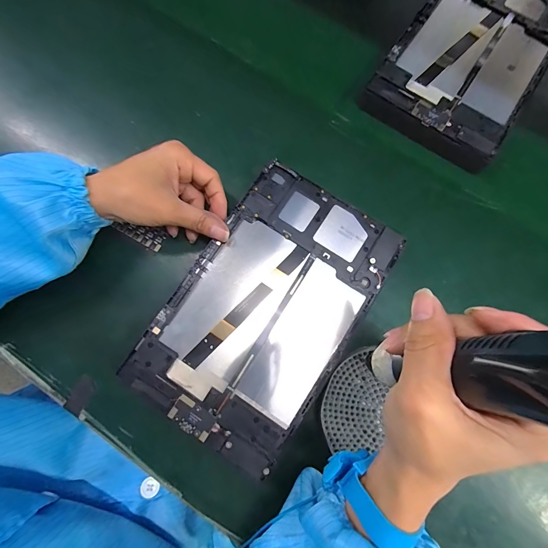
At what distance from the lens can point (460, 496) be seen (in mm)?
268

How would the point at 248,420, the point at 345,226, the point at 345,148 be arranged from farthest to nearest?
the point at 345,148
the point at 345,226
the point at 248,420

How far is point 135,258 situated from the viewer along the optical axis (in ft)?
0.977

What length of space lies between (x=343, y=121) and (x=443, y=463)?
0.314 meters

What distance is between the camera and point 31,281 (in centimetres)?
24.4

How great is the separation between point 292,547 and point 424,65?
45.8 centimetres

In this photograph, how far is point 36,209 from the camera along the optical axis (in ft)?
0.709

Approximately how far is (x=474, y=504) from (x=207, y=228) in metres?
0.336

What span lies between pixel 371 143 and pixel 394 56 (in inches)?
3.93

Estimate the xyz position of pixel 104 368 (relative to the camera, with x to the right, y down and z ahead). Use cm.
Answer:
(-15.8, 8.8, 28.1)

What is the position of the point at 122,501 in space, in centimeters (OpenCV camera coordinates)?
(-16.0, 23.9, 31.7)

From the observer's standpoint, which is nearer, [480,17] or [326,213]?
[326,213]

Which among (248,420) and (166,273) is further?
(166,273)

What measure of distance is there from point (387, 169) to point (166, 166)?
220mm

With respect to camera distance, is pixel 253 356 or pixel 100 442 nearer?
pixel 253 356

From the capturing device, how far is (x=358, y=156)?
31.7cm

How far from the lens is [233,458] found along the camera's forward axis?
0.786 feet

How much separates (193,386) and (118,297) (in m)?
0.119

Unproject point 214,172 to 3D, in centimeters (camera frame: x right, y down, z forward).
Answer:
(-5.3, -9.0, 26.9)

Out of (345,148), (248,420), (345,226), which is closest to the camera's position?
(248,420)

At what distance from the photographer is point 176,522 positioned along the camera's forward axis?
1.096ft

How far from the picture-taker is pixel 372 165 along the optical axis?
0.317 m

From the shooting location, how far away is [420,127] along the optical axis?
0.315m
